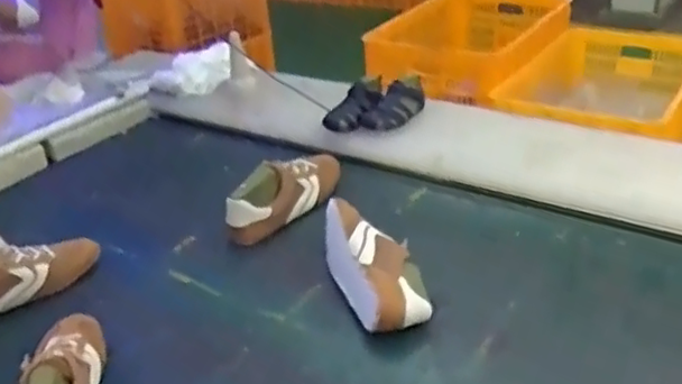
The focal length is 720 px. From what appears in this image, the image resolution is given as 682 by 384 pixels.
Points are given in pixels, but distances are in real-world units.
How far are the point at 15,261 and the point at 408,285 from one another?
1.859 ft

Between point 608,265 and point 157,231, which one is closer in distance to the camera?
point 608,265

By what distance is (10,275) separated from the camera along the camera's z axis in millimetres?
1014

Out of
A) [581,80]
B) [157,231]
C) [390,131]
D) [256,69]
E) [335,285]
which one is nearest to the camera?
[335,285]

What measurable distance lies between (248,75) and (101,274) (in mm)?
652

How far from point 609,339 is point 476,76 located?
3.601 ft

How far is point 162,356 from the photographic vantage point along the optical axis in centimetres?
97.9

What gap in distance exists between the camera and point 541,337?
88.4 centimetres

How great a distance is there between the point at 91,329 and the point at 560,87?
1.54 meters

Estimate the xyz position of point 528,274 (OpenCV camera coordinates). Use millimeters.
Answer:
(260, 114, 993)

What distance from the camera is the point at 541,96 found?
199.4 cm

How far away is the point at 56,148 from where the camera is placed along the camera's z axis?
4.717 ft

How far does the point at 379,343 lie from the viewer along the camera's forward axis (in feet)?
3.04

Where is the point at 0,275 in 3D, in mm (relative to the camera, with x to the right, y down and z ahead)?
(-476, 117, 1002)

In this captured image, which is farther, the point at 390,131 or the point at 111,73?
the point at 111,73

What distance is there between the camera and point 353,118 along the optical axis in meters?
1.36

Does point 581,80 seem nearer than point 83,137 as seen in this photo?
No

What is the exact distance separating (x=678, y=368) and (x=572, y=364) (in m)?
0.12

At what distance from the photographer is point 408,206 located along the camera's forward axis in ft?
3.97

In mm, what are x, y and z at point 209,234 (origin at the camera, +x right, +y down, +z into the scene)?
(-216, 69, 1175)

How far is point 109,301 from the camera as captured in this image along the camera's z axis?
3.459 ft

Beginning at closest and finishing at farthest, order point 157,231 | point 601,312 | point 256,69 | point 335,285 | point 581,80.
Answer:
point 601,312 < point 335,285 < point 157,231 < point 256,69 < point 581,80

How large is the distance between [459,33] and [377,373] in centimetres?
172.4
